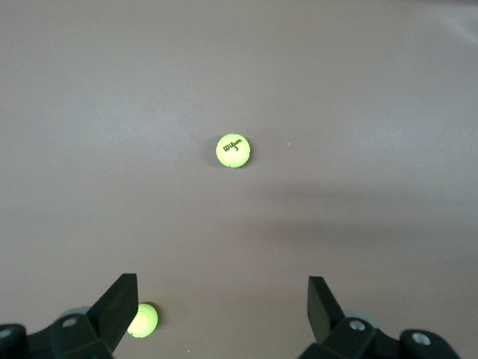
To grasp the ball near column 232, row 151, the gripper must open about 6.9 centimeters.
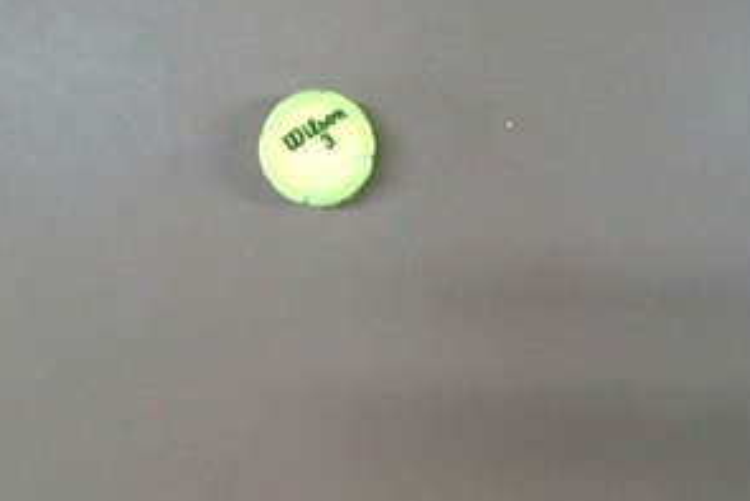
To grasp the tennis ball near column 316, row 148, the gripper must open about 7.2 centimeters.
